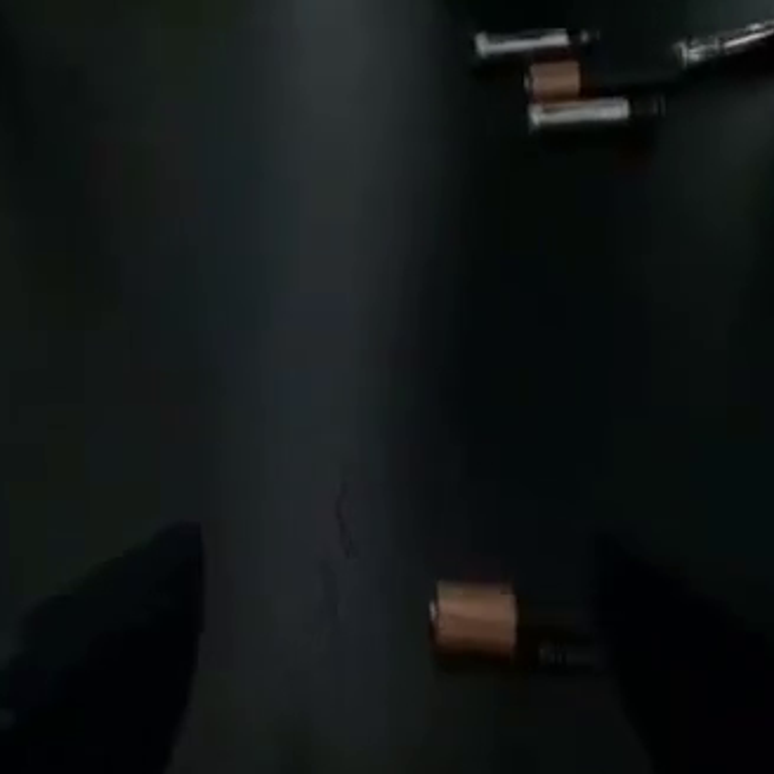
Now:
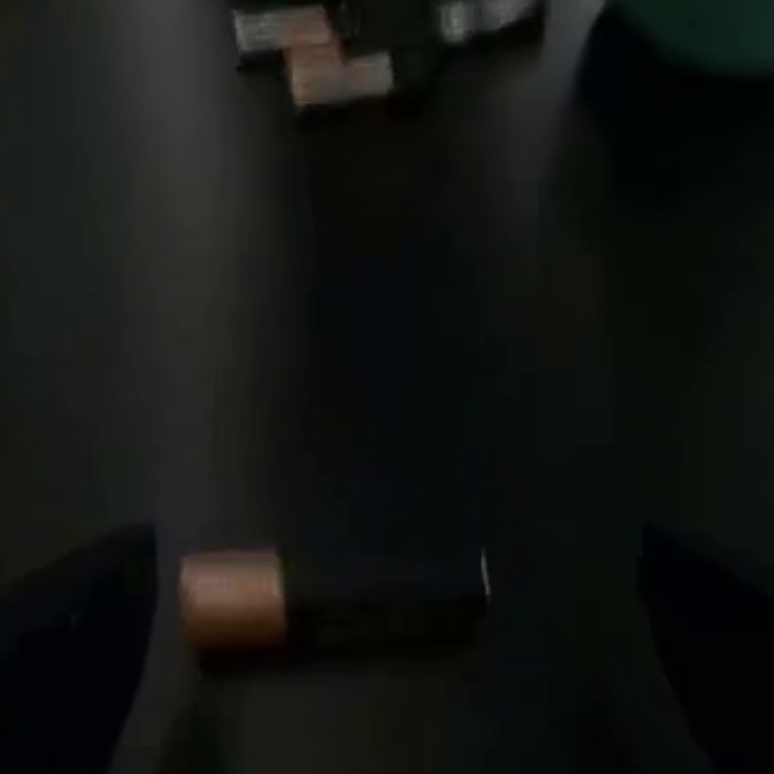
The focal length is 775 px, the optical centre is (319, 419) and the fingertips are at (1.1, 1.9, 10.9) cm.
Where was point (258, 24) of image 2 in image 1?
[501, 42]
